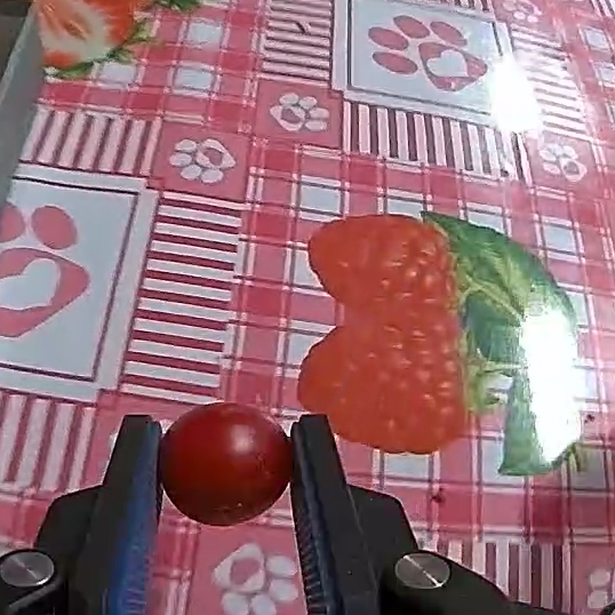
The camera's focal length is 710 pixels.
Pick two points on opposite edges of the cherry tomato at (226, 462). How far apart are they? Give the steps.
Actual size ≈ 2.2 cm
Edges: (226, 402), (226, 527)
Apparent size = 527 − 402 = 125 px
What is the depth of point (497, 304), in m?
0.20
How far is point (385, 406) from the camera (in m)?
0.18
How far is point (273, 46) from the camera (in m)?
0.25
